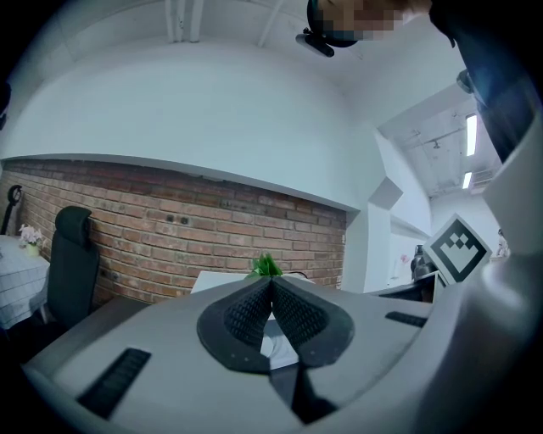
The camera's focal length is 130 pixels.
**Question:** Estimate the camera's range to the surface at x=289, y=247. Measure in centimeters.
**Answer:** ~71.9 cm

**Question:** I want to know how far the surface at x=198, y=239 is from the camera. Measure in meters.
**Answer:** ~0.544 m

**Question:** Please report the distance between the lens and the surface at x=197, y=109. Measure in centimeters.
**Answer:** ~47.2 cm

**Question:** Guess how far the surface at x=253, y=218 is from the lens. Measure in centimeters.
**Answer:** ~65.9 cm

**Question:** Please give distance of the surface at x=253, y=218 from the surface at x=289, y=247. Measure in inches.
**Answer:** ~10.5 in

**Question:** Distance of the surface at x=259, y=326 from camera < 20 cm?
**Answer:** yes

